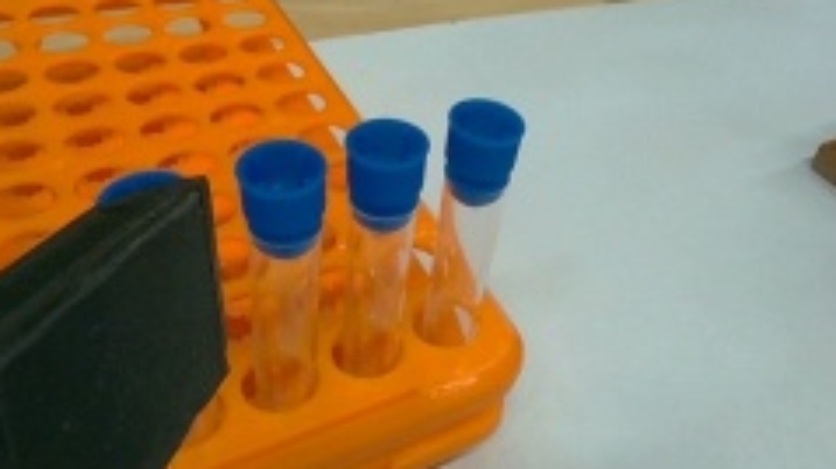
Operator: Sweeping the blue cap seen at (281, 166) closer to the blue-capped tube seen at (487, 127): fingers go on which side of the blue cap seen at (281, 166), right or left, in the camera view?
Robot: Left.
Operator: Which side edge of the image does the blue cap seen at (281, 166) fail to be nearer to than the blue-capped tube, right or left?
Robot: Right.
Operator: Where should a robot be, right or left of the orange rack seen at (106, 82), to push it away from the side edge of the picture it's nearest?
Robot: Left.
